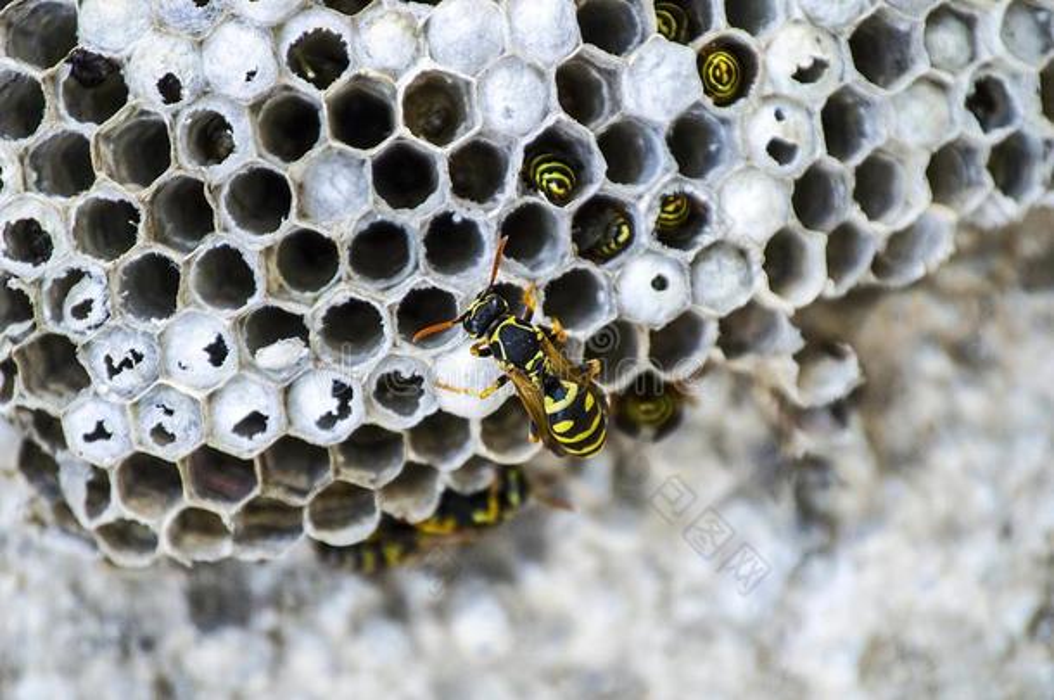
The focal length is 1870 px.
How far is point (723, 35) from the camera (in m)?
0.14
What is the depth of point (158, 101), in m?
0.14
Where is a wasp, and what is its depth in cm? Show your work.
Location: (534, 370)
Edge pixels: (474, 299), (600, 448)
Size in pixels = √((600 - 474)² + (448 - 299)²) = 195 px
Real size ≈ 1.5 cm
Depth = focal length × real size / size in pixels = 1870 × 1.5 / 195 = 14.4 cm
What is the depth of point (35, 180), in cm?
14.0
